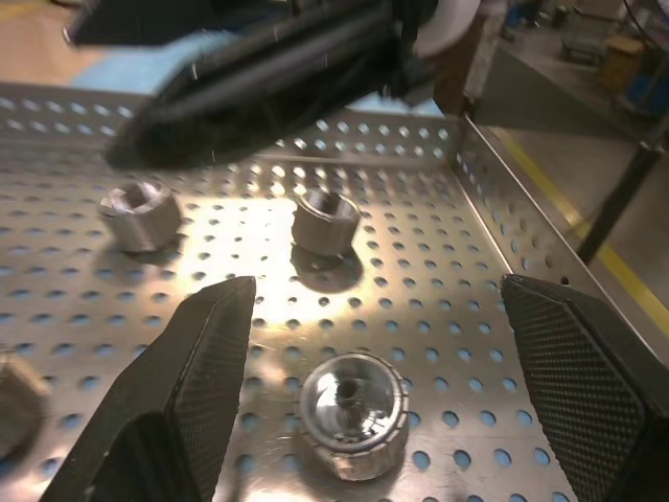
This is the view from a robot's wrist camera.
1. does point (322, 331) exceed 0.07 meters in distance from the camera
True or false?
true
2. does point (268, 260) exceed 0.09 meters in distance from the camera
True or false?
true
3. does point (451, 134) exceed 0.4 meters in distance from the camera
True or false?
false
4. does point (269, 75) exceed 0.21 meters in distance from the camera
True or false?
false
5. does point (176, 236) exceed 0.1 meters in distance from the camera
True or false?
true
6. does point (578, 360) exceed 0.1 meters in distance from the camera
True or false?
false
